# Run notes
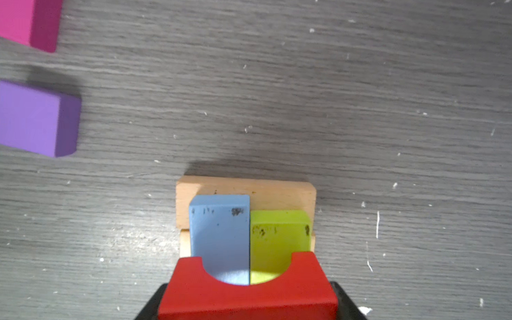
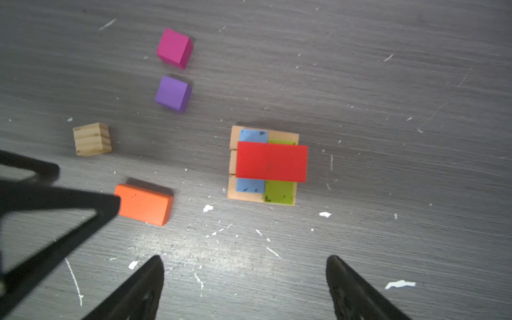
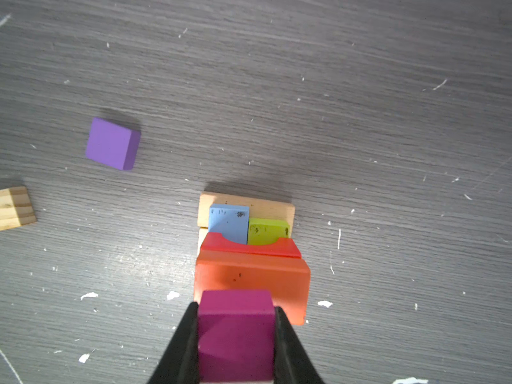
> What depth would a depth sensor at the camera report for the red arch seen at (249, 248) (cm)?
12.8
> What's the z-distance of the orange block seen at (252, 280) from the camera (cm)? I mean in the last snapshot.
11.1
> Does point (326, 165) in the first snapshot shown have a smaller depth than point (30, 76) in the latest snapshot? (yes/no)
Yes.
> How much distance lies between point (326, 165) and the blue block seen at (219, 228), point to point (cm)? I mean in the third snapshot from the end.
7.0
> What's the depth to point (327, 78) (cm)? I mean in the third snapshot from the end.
12.8
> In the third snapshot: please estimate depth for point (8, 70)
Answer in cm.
15.7
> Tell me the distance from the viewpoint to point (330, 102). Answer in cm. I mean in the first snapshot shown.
13.0
